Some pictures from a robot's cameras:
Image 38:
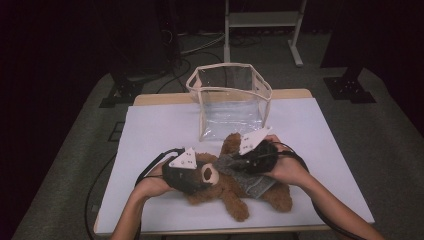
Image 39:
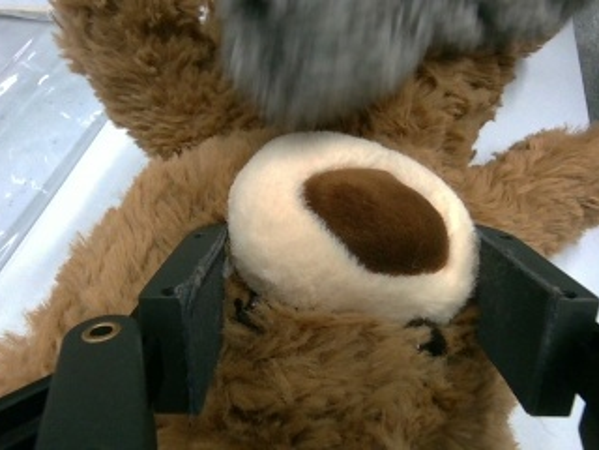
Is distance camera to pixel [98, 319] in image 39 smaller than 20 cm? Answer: Yes
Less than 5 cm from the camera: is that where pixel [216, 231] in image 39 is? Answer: No
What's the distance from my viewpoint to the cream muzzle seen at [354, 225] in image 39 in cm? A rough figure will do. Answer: 9 cm
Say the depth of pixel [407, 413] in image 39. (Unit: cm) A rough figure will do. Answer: 8 cm
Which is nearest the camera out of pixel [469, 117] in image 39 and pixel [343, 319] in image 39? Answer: Pixel [343, 319] in image 39
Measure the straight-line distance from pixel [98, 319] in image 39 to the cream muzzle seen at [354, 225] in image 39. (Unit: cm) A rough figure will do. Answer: 5 cm
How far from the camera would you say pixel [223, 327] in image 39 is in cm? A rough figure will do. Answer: 9 cm
